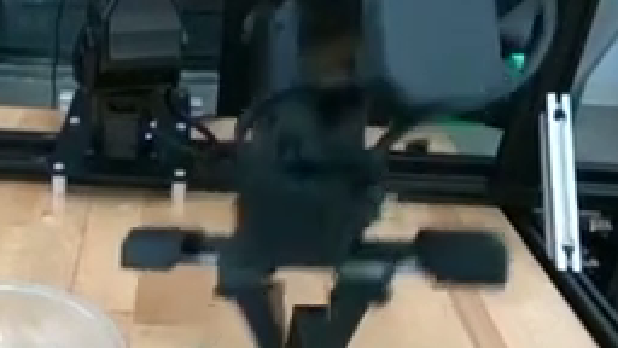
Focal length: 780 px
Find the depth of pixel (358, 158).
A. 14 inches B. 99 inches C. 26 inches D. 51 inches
A.
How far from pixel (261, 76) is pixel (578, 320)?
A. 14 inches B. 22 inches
A.
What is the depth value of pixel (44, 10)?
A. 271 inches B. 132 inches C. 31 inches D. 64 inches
B.
